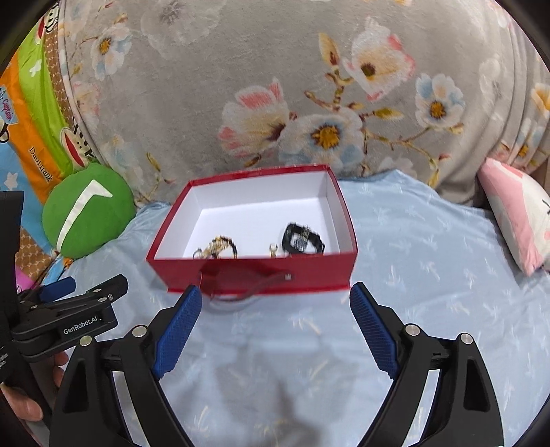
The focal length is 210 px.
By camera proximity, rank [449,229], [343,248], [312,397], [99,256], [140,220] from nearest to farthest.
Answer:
1. [312,397]
2. [343,248]
3. [449,229]
4. [99,256]
5. [140,220]

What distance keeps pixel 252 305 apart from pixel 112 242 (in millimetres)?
516

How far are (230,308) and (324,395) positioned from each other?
0.637ft

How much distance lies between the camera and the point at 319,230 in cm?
42.4

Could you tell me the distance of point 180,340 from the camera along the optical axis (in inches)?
3.18

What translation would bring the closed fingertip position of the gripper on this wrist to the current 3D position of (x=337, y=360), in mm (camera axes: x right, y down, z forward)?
(77, 131, 101)

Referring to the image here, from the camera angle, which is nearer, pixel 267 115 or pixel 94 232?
pixel 267 115

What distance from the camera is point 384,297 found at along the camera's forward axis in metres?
0.299

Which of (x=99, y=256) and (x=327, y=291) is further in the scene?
(x=99, y=256)

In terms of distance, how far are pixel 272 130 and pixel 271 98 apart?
0.079 m

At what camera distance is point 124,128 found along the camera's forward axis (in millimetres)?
433

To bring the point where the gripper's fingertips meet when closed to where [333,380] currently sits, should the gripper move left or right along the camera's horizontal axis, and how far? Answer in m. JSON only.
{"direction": "right", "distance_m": 0.069}

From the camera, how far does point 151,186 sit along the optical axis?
0.583m

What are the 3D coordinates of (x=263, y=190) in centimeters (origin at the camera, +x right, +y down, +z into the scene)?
(-3.1, -9.4, 48.7)

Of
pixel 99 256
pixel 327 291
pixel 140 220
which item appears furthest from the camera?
pixel 140 220

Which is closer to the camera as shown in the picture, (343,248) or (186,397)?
(186,397)

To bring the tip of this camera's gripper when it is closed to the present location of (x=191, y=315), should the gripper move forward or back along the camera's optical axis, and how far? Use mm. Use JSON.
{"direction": "back", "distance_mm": 32}

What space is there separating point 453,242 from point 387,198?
199 millimetres

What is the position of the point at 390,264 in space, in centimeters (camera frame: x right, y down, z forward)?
(21.1, 6.2, 35.1)

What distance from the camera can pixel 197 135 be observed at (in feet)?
1.535

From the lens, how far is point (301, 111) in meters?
0.424

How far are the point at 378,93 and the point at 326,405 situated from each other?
56.9 cm

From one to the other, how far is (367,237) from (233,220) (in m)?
0.294

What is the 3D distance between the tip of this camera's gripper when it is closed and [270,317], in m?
0.195

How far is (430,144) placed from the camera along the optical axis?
0.419 metres

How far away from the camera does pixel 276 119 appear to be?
43.8 centimetres

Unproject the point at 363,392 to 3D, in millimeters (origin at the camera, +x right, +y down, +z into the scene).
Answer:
(106, 195, 187)
